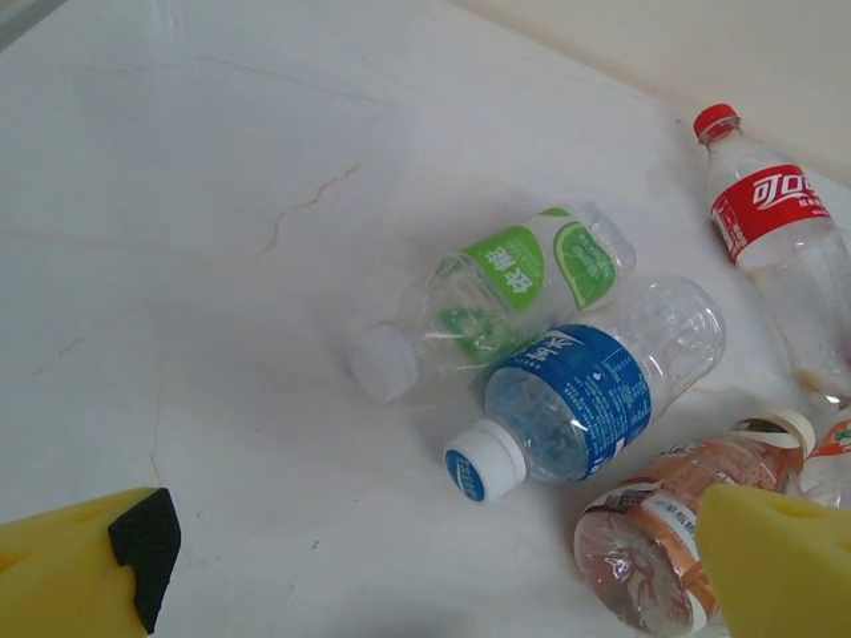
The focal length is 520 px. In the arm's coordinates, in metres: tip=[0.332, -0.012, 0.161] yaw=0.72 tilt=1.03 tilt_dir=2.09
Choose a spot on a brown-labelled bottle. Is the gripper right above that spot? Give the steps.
Brown-labelled bottle: at (658, 532)
Where the gripper would land: (324, 580)
Offset right in the picture ≈ 0.123 m
Offset up in the picture ≈ 0.016 m
Picture right, in the arm's axes = (cos(yaw), sin(yaw)) = (cos(0.72), sin(0.72)) = (0.752, 0.659)
Picture up, in the arm's axes = (-sin(yaw), cos(yaw)) = (-0.659, 0.752)
Move = offset right × picture right + offset up × picture up = 0.123 × (0.752, 0.659) + 0.016 × (-0.659, 0.752) = (0.082, 0.093) m
Goal = tip + move = (0.332, -0.012) + (0.082, 0.093) = (0.414, 0.081) m
Distance to move = √(0.082² + 0.093²) = 0.124 m
Lined up (within 0.02 m)? 0.124 ≥ 0.02, so no
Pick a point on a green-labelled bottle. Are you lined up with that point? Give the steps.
Green-labelled bottle: at (511, 285)
Where the gripper would land: (324, 580)
Offset right in the picture ≈ 0.065 m
Offset up in the picture ≈ 0.118 m
Picture right, in the arm's axes = (cos(yaw), sin(yaw)) = (cos(0.72), sin(0.72)) = (0.752, 0.659)
Picture up, in the arm's axes = (-sin(yaw), cos(yaw)) = (-0.659, 0.752)
Move = offset right × picture right + offset up × picture up = 0.065 × (0.752, 0.659) + 0.118 × (-0.659, 0.752) = (-0.029, 0.132) m
Goal = tip + move = (0.332, -0.012) + (-0.029, 0.132) = (0.303, 0.120) m
Distance to move = √((-0.029)² + 0.132²) = 0.135 m
Lined up (within 0.02 m)? 0.135 ≥ 0.02, so no
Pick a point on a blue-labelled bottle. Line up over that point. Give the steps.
Blue-labelled bottle: at (587, 392)
Where the gripper would land: (324, 580)
Offset right in the picture ≈ 0.092 m
Offset up in the picture ≈ 0.067 m
Picture right, in the arm's axes = (cos(yaw), sin(yaw)) = (cos(0.72), sin(0.72)) = (0.752, 0.659)
Picture up, in the arm's axes = (-sin(yaw), cos(yaw)) = (-0.659, 0.752)
Move = offset right × picture right + offset up × picture up = 0.092 × (0.752, 0.659) + 0.067 × (-0.659, 0.752) = (0.025, 0.111) m
Goal = tip + move = (0.332, -0.012) + (0.025, 0.111) = (0.357, 0.099) m
Distance to move = √(0.025² + 0.111²) = 0.114 m
Lined up already (within 0.02 m)? 0.114 ≥ 0.02, so no
